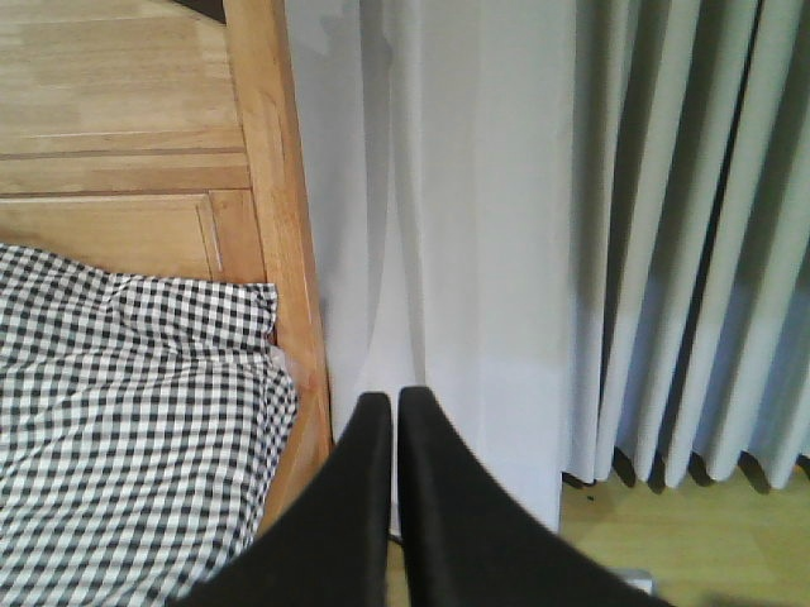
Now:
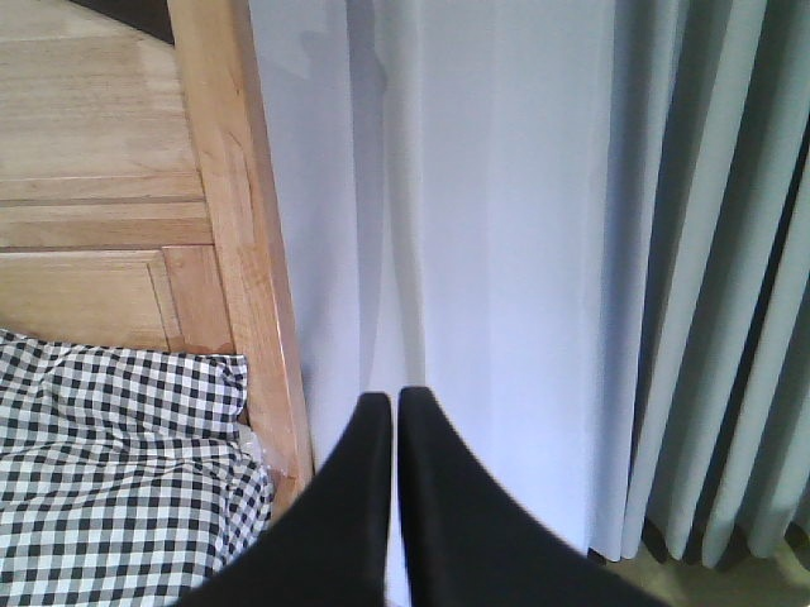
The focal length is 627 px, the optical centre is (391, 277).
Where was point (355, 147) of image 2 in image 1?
[365, 113]
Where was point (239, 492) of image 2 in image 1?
[272, 390]
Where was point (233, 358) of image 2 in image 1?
[265, 286]
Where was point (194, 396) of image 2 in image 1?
[233, 316]
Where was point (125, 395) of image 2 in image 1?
[178, 313]
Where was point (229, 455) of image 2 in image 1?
[263, 362]
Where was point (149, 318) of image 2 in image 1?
[196, 252]
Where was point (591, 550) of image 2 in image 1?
[566, 474]
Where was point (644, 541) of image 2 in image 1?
[615, 468]
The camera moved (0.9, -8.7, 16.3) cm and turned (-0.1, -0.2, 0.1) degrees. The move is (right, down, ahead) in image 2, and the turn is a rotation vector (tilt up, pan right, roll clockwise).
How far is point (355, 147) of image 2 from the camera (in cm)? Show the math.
Same point in image 1: (365, 113)
Lens distortion: small
Without the rotation = (365, 113) rotated by (0.1, 0.2, -0.1) degrees = (367, 112)
Shift in y = 112 − 147 = -35 px
Pixels from centre = 112 − 277 = -165 px
Depth = (focal length × move down − pixels from centre × move ahead) / shift = (627 × (-8.7) − (-165) × 16.3) / (-35) = (-5454.9 − (-2689.5)) / (-35) = -2765.4 / (-35) = 79.0 cm
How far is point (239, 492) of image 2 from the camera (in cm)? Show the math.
Same point in image 1: (272, 390)
Lens distortion: small
Without the rotation = (272, 390) rotated by (0.1, 0.2, -0.1) degrees = (274, 389)
Shift in y = 389 − 492 = -103 px
Pixels from centre = 389 − 277 = 112 px
Depth = (focal length × move down − pixels from centre × move ahead) / shift = (627 × (-8.7) − 112 × 16.3) / (-103) = (-5454.9 − 1825.6) / (-103) = -7280.5 / (-103) = 70.7 cm
